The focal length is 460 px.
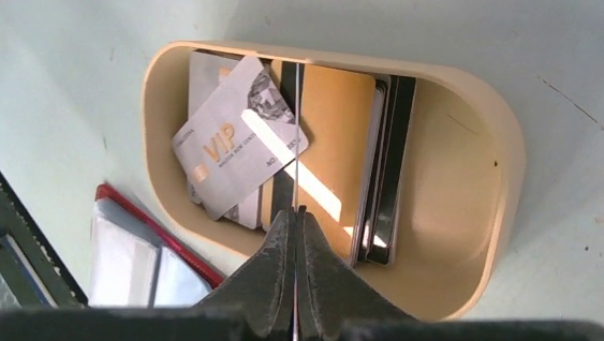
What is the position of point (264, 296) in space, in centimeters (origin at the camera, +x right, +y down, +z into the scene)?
(-0.7, 2.2, 8.1)

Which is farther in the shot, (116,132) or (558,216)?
(116,132)

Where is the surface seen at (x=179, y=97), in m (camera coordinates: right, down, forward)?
(-0.068, -0.041, 0.256)

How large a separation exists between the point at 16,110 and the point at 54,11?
0.425 ft

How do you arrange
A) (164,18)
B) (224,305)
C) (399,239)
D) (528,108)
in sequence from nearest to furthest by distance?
(224,305)
(528,108)
(399,239)
(164,18)

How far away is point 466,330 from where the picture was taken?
33mm

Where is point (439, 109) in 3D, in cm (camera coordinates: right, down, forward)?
(5.7, -2.5, 19.3)

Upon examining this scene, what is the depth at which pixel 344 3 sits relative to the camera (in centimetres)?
21.4

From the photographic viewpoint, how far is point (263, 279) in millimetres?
90

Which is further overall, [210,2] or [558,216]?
[210,2]

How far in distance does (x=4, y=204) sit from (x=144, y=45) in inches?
12.50

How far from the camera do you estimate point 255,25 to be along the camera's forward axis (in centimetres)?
24.7

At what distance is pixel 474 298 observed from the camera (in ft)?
0.533

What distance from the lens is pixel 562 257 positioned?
0.184 m

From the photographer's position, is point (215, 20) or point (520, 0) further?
point (215, 20)

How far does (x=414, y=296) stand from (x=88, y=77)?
29.2 cm

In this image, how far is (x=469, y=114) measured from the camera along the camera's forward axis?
0.187 meters

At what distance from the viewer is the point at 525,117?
0.181 m

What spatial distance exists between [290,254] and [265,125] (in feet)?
0.413

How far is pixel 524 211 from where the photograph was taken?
18.9 cm

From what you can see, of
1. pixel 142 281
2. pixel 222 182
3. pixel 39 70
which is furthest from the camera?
pixel 39 70

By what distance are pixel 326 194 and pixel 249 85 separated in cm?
6.4

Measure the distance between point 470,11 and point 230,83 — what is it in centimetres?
11.5
